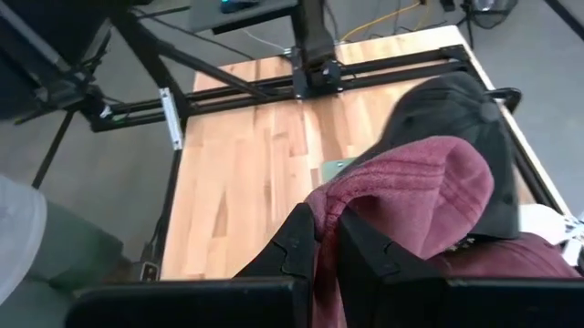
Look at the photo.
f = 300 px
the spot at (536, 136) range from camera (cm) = 150.9
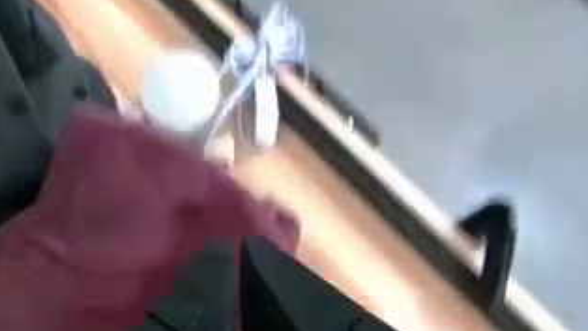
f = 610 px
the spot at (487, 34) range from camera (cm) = 169.8
